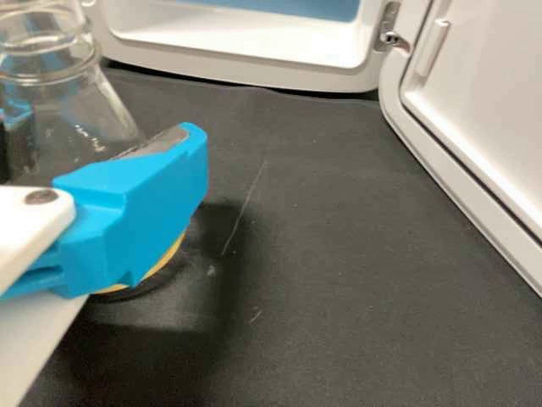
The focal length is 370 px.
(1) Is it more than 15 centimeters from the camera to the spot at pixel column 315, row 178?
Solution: yes
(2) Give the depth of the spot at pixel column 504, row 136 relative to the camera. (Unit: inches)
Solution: Depth: 8.1 inches.
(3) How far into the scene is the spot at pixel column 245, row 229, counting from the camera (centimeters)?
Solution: Roughly 21.8 centimeters from the viewpoint.
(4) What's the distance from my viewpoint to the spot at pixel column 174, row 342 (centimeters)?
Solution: Estimated at 17.2 centimeters.
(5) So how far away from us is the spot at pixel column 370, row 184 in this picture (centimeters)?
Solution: 25.1 centimeters from the camera.
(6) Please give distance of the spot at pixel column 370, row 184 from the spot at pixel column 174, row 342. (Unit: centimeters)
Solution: I get 15.8 centimeters.
